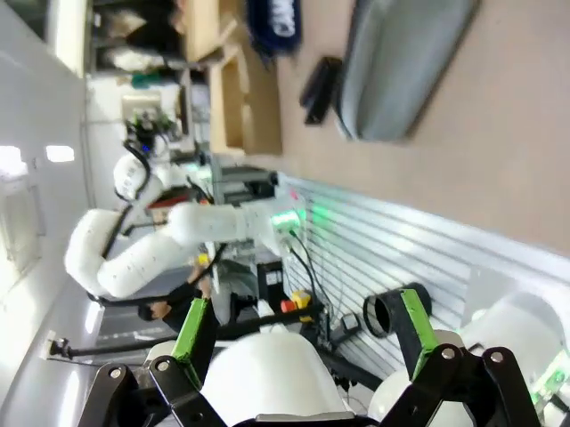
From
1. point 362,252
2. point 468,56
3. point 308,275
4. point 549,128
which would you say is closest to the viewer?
point 549,128

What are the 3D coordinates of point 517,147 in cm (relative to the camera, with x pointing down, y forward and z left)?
(-6.1, 21.6, -19.4)

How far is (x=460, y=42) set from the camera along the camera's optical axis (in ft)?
0.79

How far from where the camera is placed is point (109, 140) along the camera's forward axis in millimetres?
5081

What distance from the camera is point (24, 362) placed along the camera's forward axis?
183.0 centimetres

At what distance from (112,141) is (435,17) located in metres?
5.98

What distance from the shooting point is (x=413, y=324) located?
0.11 m

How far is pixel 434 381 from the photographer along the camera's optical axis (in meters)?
0.08

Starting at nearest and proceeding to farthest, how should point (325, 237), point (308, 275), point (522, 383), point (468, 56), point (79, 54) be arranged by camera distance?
point (522, 383) → point (468, 56) → point (325, 237) → point (308, 275) → point (79, 54)

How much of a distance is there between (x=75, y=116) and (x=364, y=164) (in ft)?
17.60

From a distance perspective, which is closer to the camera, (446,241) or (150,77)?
(446,241)

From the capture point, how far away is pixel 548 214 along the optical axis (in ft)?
0.65

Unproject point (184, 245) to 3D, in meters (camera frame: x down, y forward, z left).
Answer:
(0.074, 0.902, 0.287)

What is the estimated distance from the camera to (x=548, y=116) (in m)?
0.18

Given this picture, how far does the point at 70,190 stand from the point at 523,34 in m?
4.93

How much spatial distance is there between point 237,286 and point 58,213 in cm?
244.3

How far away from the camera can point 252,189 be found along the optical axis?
312.3cm

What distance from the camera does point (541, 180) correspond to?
0.20m

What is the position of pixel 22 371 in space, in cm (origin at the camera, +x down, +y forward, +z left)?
(120.2, 175.1, 208.0)

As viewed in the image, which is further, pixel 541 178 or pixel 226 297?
pixel 226 297

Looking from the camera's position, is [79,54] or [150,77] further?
[79,54]

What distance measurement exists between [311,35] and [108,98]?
5827 millimetres

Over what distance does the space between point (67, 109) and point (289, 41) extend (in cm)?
479.1
